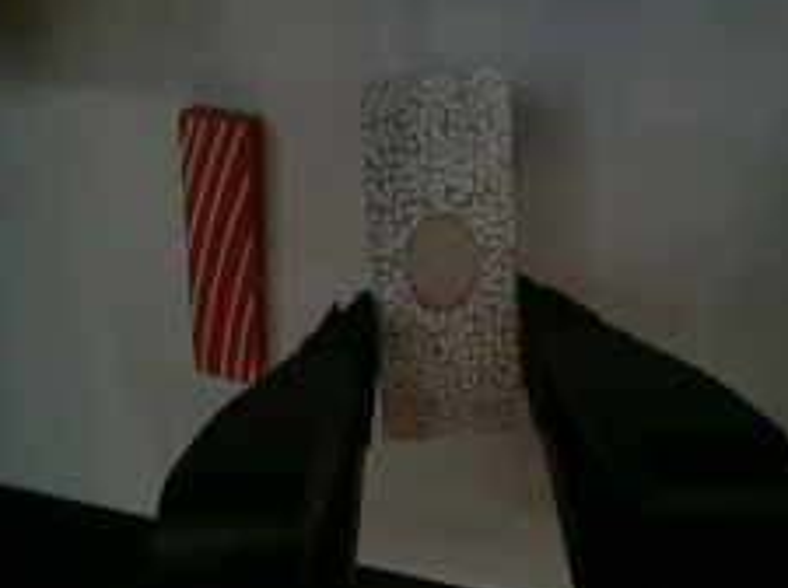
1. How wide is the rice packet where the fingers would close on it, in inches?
1.3
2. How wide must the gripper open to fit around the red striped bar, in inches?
1.1
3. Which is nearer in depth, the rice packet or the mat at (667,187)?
rice packet
